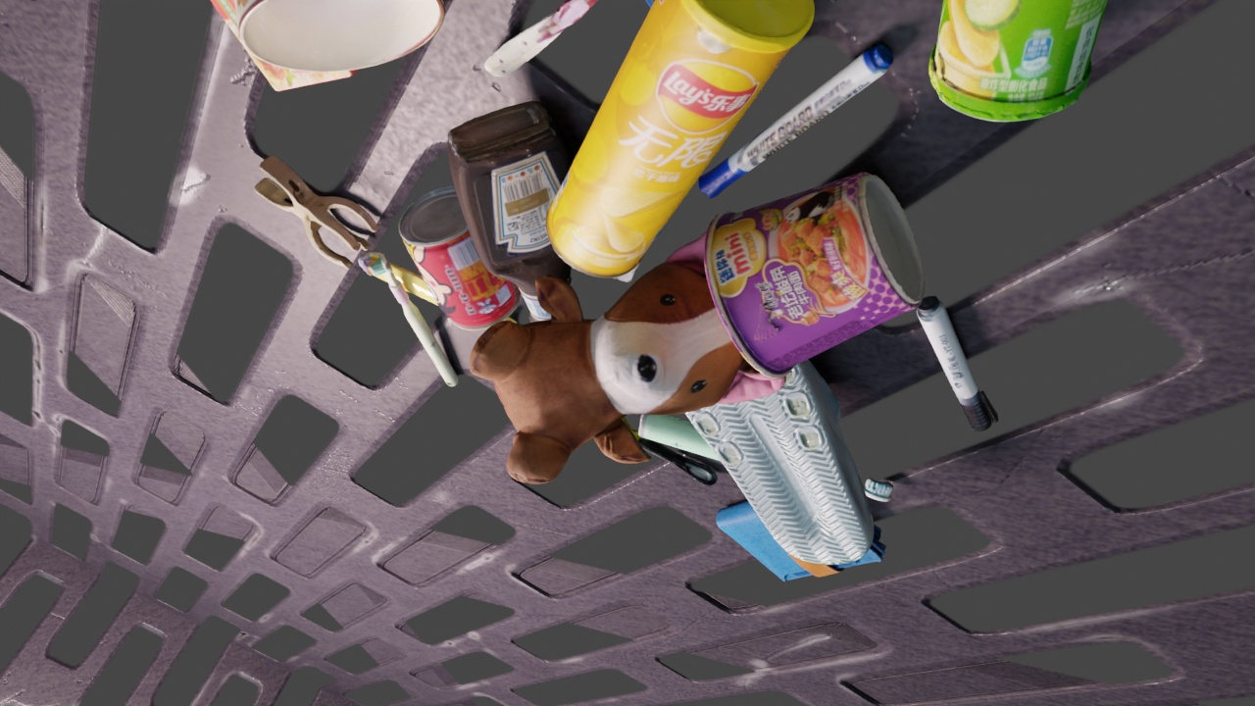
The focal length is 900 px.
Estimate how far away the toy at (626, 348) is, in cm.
60.7
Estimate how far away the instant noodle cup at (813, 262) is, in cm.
53.9
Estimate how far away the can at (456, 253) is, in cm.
67.6
